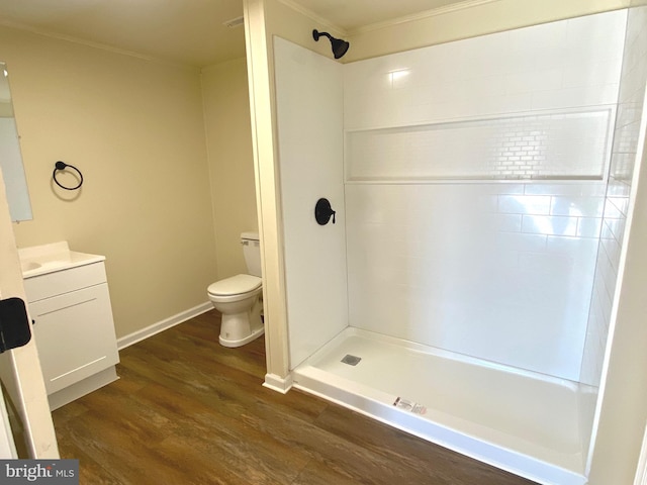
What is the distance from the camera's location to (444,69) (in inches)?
85.2

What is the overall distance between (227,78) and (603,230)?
2879 mm

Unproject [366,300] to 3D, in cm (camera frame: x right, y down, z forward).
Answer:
(33, 44, 276)

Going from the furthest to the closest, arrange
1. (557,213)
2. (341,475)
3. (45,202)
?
(45,202), (557,213), (341,475)

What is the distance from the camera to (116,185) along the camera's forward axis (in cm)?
273

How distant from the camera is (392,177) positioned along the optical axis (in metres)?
2.51

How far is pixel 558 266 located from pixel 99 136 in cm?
310

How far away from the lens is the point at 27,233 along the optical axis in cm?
228

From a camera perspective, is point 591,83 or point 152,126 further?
point 152,126

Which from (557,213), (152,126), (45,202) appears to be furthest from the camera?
(152,126)

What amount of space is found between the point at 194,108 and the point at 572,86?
2806 millimetres

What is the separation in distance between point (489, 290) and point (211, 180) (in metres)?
2.54

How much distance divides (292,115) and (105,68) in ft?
5.06

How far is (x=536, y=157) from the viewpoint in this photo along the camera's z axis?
202 cm

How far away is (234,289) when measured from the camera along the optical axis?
108 inches

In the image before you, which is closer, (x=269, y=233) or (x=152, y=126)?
(x=269, y=233)

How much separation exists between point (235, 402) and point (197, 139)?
2272 millimetres

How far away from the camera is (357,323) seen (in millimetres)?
2842

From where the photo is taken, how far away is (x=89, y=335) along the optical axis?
221 cm

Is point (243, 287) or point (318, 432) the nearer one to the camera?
point (318, 432)

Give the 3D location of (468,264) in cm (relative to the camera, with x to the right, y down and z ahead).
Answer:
(92, 14, 230)

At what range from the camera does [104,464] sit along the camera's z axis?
5.66 feet

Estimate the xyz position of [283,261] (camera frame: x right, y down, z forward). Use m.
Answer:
(-0.24, 0.11, 2.15)
